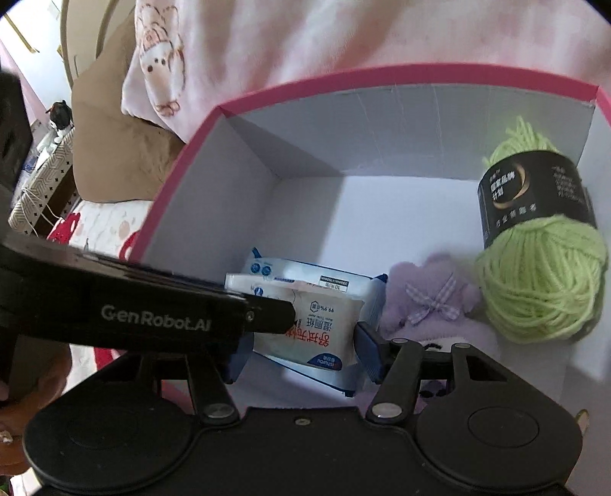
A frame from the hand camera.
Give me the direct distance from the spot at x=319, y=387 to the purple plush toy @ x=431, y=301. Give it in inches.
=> 3.8 inches.
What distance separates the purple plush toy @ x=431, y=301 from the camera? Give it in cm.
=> 14.4 centimeters.
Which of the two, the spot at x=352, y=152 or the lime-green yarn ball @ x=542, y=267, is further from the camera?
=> The spot at x=352, y=152.
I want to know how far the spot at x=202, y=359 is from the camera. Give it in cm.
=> 8.1 centimeters.
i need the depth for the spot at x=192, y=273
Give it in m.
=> 0.212 meters.
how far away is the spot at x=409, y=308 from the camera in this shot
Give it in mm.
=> 154 millimeters.
